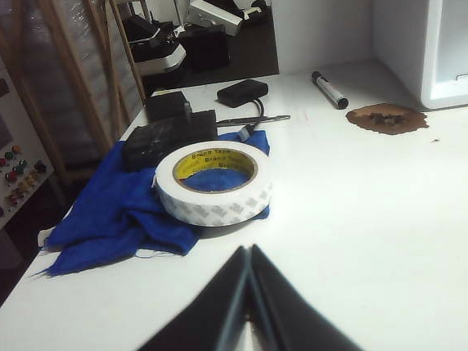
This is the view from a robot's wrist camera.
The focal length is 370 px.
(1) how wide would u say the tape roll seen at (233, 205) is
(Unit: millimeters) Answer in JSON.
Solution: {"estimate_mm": 100}
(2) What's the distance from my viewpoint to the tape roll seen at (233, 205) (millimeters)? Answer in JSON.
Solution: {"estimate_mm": 312}
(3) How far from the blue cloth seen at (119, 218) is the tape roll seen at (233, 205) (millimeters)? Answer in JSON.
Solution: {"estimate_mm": 117}
